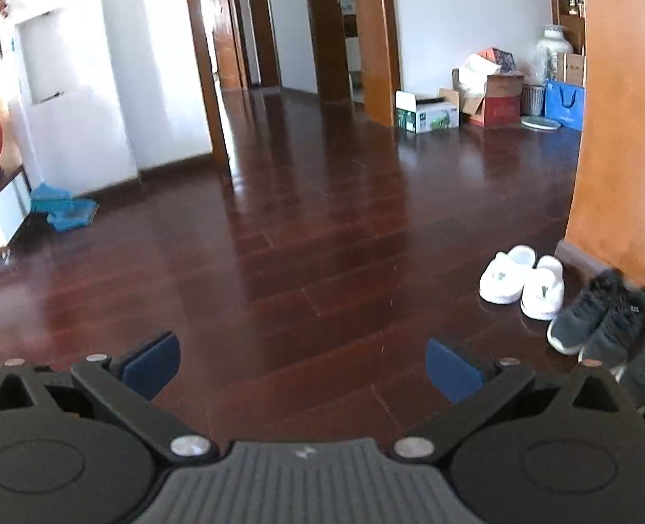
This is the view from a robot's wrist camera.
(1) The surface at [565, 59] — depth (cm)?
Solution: 191.6 cm.
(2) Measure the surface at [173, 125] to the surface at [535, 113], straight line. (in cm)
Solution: 230.9 cm.
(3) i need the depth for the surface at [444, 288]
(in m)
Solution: 0.844 m.
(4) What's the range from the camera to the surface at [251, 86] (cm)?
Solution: 418.1 cm.
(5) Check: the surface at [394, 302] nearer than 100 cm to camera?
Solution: Yes.
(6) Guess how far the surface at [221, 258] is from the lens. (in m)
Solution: 1.047 m.
